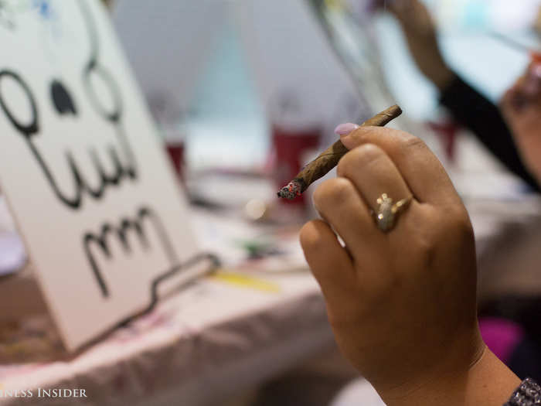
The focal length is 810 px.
Based on the photo, the length of the gold ring is estimated at 1 inch.
The gold ring lies at roughly 16 inches from the camera.
